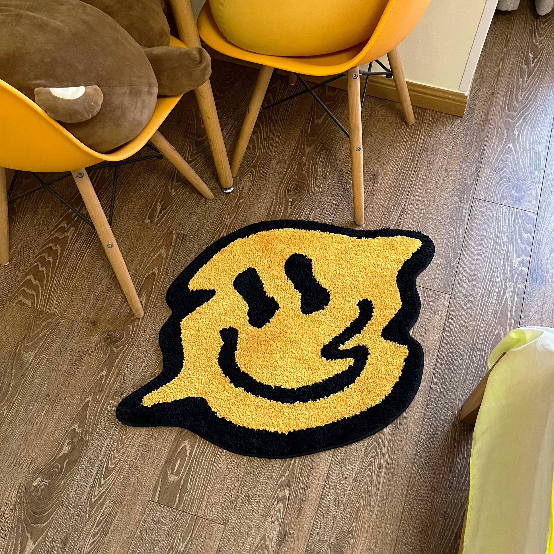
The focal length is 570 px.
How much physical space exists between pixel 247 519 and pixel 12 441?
0.57 metres

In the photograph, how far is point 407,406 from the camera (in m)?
1.33

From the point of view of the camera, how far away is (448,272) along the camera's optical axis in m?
1.54

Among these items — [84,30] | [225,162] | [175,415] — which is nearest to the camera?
[84,30]

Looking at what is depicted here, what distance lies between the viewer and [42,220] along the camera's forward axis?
1646mm

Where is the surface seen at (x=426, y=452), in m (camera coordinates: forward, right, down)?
(1.28, 0.33, 0.39)

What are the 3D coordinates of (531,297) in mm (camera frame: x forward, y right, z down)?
(1502, 667, 53)

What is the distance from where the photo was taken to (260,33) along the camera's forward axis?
4.16 ft

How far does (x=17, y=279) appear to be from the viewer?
5.05ft

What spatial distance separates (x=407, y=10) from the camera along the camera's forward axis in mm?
1223

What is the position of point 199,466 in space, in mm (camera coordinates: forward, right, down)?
(1275, -173, 423)

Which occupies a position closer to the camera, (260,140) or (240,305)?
(240,305)

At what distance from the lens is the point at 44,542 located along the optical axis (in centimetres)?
119

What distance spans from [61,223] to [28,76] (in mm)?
656

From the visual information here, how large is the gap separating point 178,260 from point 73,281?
28 cm

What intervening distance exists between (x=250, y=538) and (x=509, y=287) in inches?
35.8

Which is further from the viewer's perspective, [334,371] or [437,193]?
[437,193]

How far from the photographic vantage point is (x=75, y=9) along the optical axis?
1134mm

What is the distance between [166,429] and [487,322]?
0.84m

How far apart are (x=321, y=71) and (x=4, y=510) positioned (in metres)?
1.19

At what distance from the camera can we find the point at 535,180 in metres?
1.70

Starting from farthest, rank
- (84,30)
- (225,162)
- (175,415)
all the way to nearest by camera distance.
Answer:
(225,162), (175,415), (84,30)
